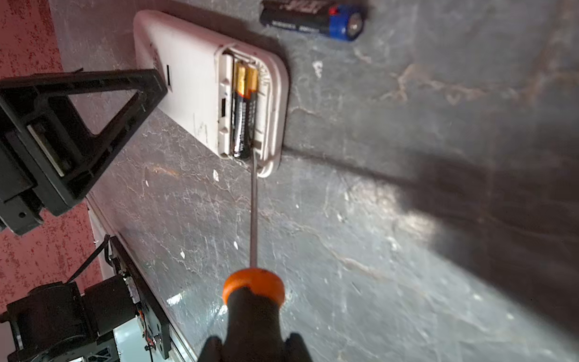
<question>What's the camera depth reading for the surface at [1, 356]?</question>
<answer>30.7 cm</answer>
<question>Is the surface at [13, 193] or the surface at [476, 189] the nearer one?</question>
<answer>the surface at [476, 189]</answer>
<question>whats closer to the camera the surface at [419, 330] or the surface at [184, 338]</question>
<answer>the surface at [419, 330]</answer>
<question>How long would a straight line from the surface at [184, 338] to the surface at [419, 330] be?</question>
<answer>29.9 cm</answer>
